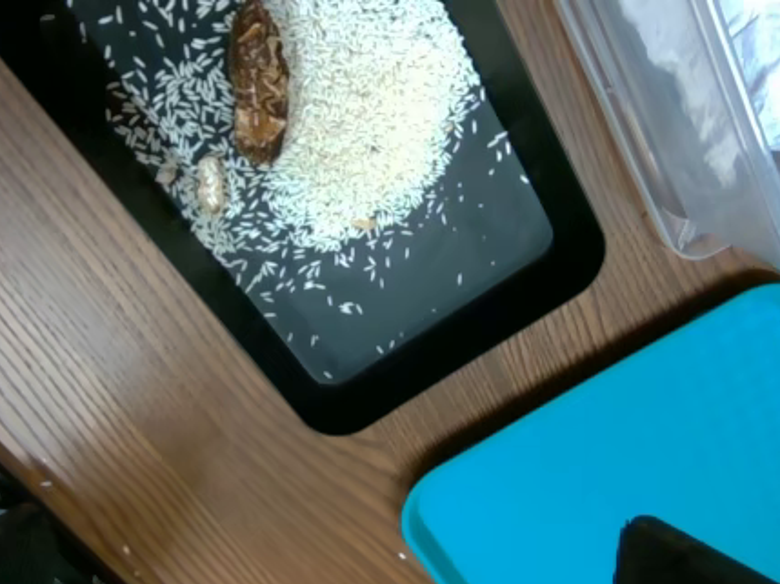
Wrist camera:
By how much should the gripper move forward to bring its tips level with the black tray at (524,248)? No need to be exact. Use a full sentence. Counting only the direction the gripper points, the black tray at (524,248) is ahead of the jaw tips by 25 centimetres.
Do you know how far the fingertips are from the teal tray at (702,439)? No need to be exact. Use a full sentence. Right now, the teal tray at (702,439) is 41 centimetres from the gripper tips.
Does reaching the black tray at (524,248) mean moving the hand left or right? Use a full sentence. The side of the gripper that the black tray at (524,248) is on is the right.
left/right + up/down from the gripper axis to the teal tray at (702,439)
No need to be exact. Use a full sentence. To center the teal tray at (702,439) on the tool axis, the gripper moves 25 centimetres right and 18 centimetres down.
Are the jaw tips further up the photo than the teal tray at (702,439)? No.
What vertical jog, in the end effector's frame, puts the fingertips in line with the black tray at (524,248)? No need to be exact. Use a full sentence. In the tool frame, the vertical correction needed to align with the black tray at (524,248) is 4 centimetres down.
